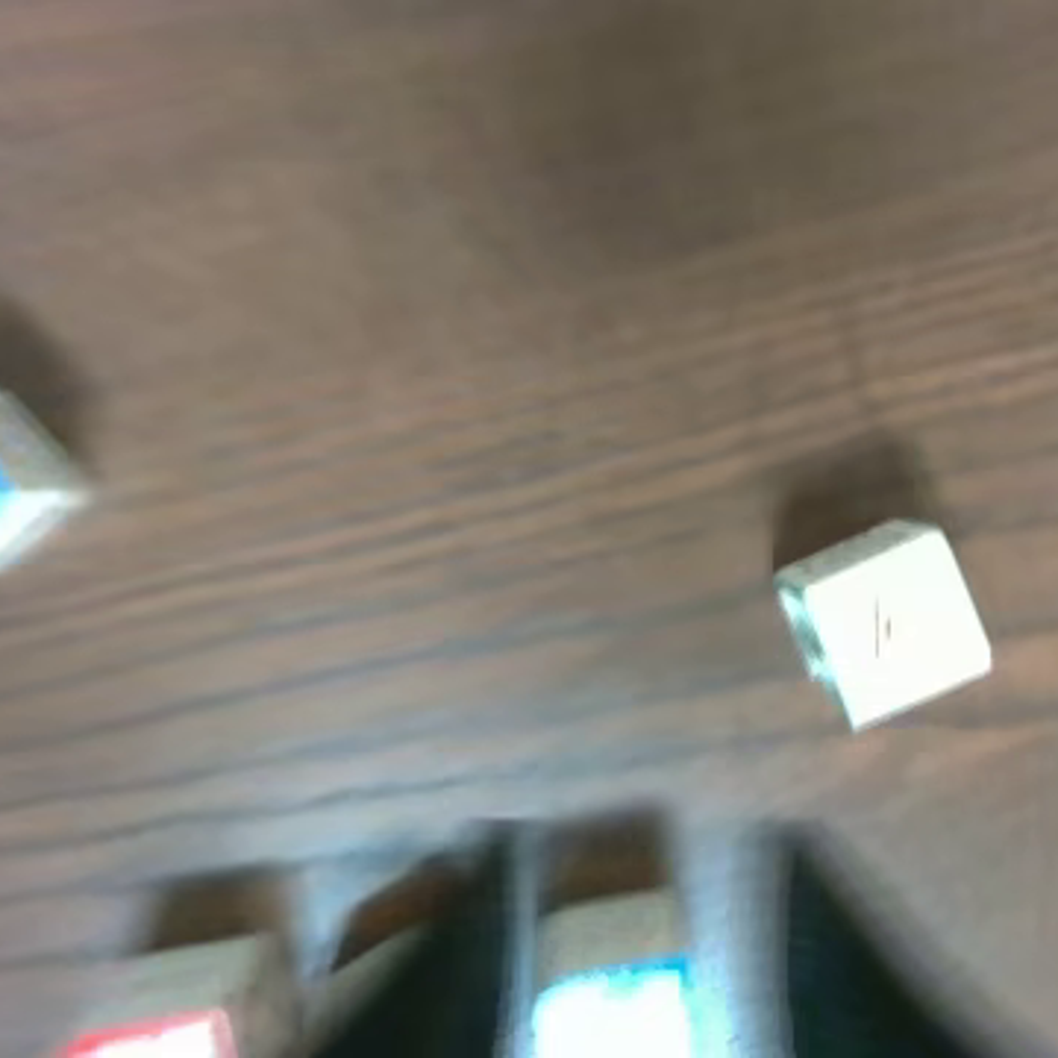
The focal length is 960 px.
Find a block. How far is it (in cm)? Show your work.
Location: (198, 1000)
Endpoints: (101, 996), (298, 996)
Size in the image = 298 - 101 = 197 px
Actual size ≈ 3.9 cm
Depth = focal length × actual size / size in the image = 960 × 3.9 / 197 = 19.0 cm
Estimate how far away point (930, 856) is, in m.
0.221
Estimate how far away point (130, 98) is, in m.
0.197
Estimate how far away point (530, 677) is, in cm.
21.1
